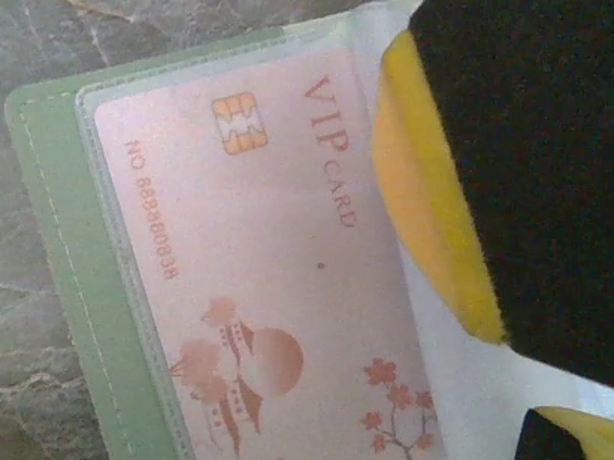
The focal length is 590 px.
**Question:** How far ahead, along the approach direction, is the card holder seen at [59, 251] from the gripper fingers? [millimeters] Answer in JSON.
**Answer:** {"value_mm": 28}

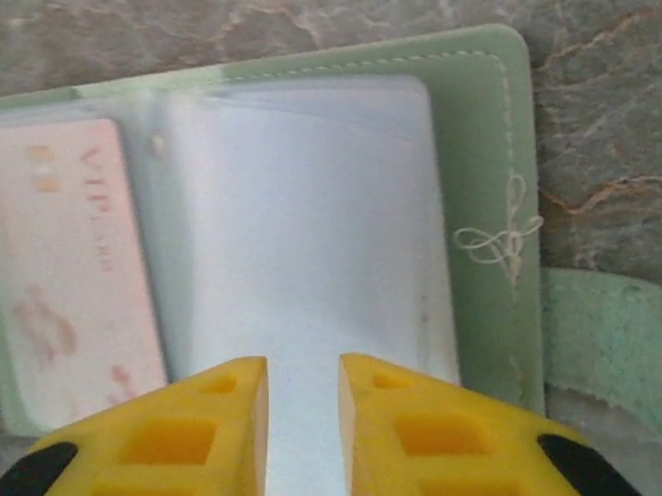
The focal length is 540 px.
**Question:** How far ahead, along the approach direction, is the pinkish credit card seen at [58, 262] from the gripper fingers? [millimeters] Answer in JSON.
**Answer:** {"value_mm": 43}

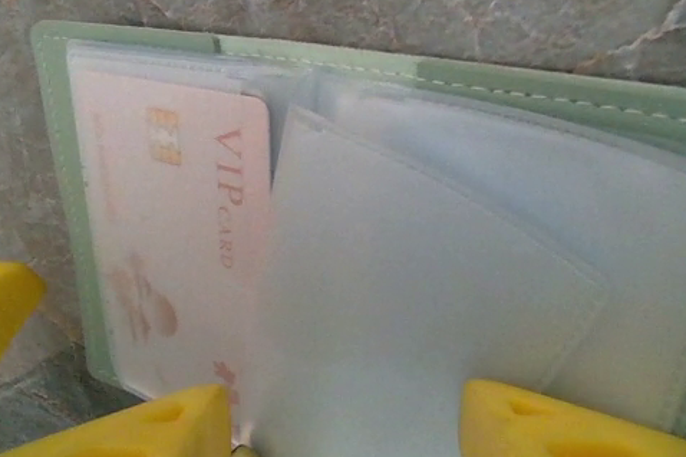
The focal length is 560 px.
**Question:** How far ahead, along the approach direction, is the card seen at [170, 229] from the gripper fingers? [millimeters] Answer in JSON.
**Answer:** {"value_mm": 39}

